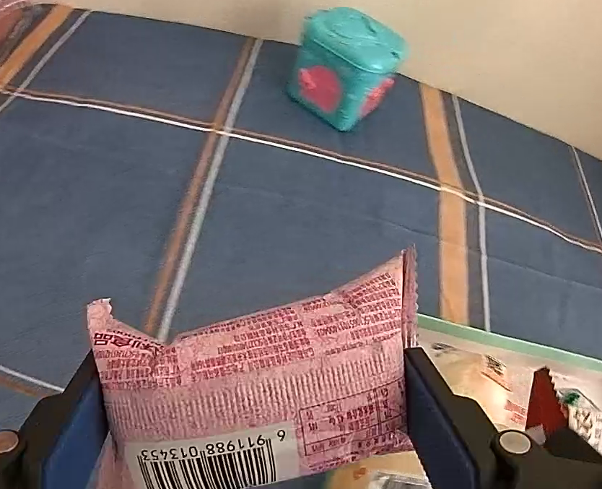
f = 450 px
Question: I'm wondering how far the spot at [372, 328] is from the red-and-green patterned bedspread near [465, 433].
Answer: There isn't a red-and-green patterned bedspread in this view.

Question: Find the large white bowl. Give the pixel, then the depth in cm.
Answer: I can't answer that: there isn't a large white bowl in the photo.

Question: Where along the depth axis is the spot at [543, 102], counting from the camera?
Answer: around 48.4 cm

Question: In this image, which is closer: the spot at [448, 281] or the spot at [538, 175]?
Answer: the spot at [448, 281]

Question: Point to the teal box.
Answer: [343, 67]

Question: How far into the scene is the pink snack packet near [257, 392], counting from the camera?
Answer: around 9.2 cm

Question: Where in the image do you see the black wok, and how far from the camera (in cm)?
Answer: No black wok in view, so I can't say.

